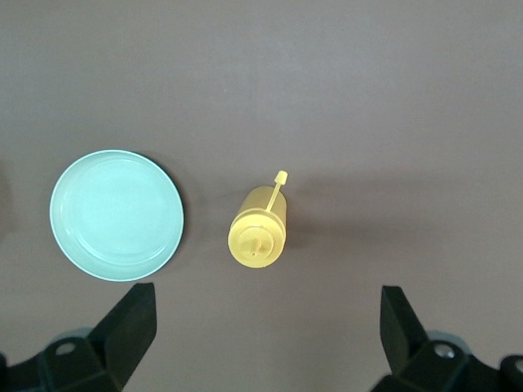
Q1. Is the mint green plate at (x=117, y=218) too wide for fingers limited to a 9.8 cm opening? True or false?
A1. True.

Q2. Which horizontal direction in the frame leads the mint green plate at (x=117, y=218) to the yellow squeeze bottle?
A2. Right.

